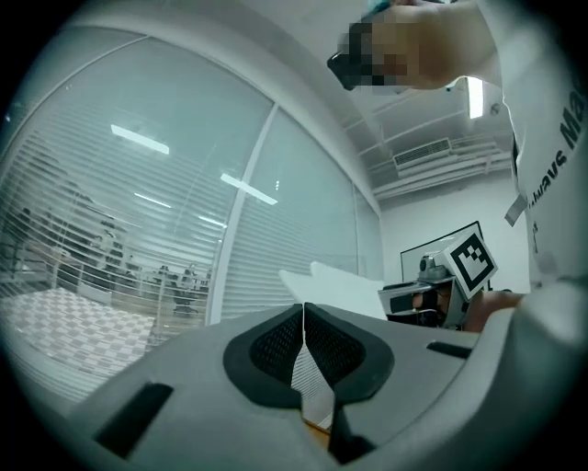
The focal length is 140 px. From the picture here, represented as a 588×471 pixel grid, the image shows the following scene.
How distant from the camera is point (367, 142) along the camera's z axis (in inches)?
70.34

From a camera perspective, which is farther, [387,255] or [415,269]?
[387,255]

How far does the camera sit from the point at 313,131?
38.45 inches

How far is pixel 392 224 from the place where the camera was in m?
2.14

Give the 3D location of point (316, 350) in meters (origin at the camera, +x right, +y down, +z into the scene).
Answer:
(0.013, 0.080, 0.081)

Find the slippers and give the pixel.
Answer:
(336, 281)

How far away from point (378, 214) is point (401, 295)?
233.8 centimetres

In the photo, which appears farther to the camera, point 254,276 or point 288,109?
point 288,109

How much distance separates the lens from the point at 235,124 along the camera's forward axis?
1.668 feet

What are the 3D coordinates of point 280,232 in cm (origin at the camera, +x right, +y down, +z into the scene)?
(-7.7, -2.2, 62.0)

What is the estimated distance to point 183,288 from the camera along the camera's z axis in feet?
1.05

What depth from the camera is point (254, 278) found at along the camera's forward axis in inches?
19.43

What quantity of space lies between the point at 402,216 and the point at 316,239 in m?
2.14

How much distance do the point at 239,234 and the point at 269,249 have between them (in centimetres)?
14.2

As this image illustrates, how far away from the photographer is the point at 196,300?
0.34m

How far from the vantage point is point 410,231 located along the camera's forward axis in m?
1.91

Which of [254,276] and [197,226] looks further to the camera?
[254,276]

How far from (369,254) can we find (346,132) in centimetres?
175.6
